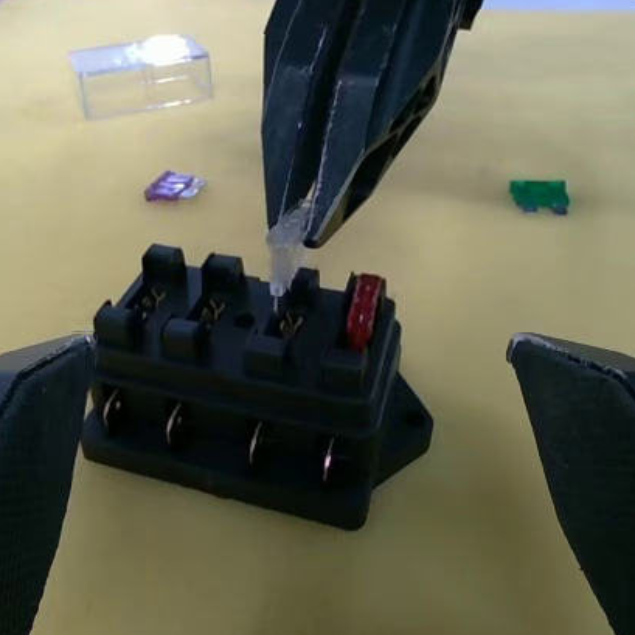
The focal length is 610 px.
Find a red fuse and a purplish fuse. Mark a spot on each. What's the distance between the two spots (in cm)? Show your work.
Red fuse: pixel (365, 308), depth ≈ 12.2 cm
Purplish fuse: pixel (171, 187), depth ≈ 23.7 cm
Difference in the image plane ≈ 6.8 cm
Depth difference = 23.7 − 12.2 = 11.5 cm
Straight-line distance = √(difference in the image plane² + depth difference²) = √(6.8² + 11.5²) = 13.4 cm
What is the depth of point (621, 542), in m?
0.072
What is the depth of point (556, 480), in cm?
8.8
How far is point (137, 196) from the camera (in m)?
0.236
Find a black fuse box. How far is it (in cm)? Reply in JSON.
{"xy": [255, 387], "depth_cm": 12.3}
